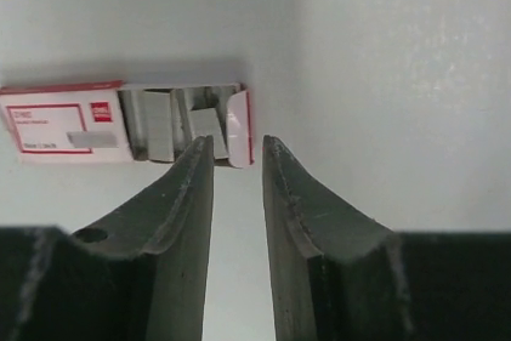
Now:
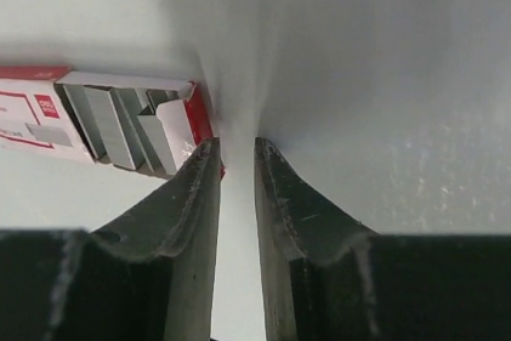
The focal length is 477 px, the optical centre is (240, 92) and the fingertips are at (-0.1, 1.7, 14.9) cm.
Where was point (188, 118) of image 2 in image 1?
[247, 107]
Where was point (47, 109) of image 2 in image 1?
[101, 115]
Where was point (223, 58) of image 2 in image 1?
[279, 61]
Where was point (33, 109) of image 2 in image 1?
[83, 117]
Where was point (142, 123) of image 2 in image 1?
[192, 117]
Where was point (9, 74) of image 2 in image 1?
[61, 89]
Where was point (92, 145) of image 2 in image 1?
[134, 145]
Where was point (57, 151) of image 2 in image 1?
[96, 155]
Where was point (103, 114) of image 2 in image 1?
[156, 114]
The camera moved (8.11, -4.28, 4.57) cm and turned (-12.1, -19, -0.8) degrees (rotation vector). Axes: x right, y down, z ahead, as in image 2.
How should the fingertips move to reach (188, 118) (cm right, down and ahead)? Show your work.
Same point in image 1: (247, 107)
Lens distortion: small
Without the rotation = (247, 107) rotated by (12.1, 19, 0.8) degrees = (415, 3)
Disparity in x = 415 - 188 = 227 px
Pixels from centre = 415 - 240 = 175 px
Depth = (focal length · move right - pixels from centre · move ahead) / disparity = (477 · 8.11 - 175 · 4.57) / 227 = (3868.47 - 799.75) / 227 = 3068.72 / 227 = 13.5 cm
Right of the camera = (x - centre x) · depth / focal length = (188 - 240) · 13.5 / 477 = -1.5 cm
Down from the camera = (y - centre y) · depth / focal length = (118 - 92) · 13.5 / 477 = 0.7 cm
Offset = (right, down, depth) - fingertips = (-1.5, 0.7, 13.5) - (-0.1, 1.7, 14.9) = (-1.4, -1.0, -1.4) cm
Between the fingers? maybe
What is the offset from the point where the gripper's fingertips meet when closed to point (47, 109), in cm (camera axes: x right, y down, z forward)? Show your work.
Same point in image 1: (101, 115)
Lens distortion: small
Without the rotation = (101, 115) rotated by (12.1, 19, 0.8) degrees = (263, 13)
Disparity in x = 263 - 47 = 216 px
Pixels from centre = 263 - 240 = 23 px
Depth = (focal length · move right - pixels from centre · move ahead) / disparity = (477 · 8.11 - 23 · 4.57) / 216 = (3868.47 - 105.11) / 216 = 3763.36 / 216 = 17.4 cm
Right of the camera = (x - centre x) · depth / focal length = (47 - 240) · 17.4 / 477 = -7.0 cm
Down from the camera = (y - centre y) · depth / focal length = (109 - 92) · 17.4 / 477 = 0.6 cm
Offset = (right, down, depth) - fingertips = (-7.0, 0.6, 17.4) - (-0.1, 1.7, 14.9) = (-6.9, -1.1, 2.5) cm
Between the fingers? no
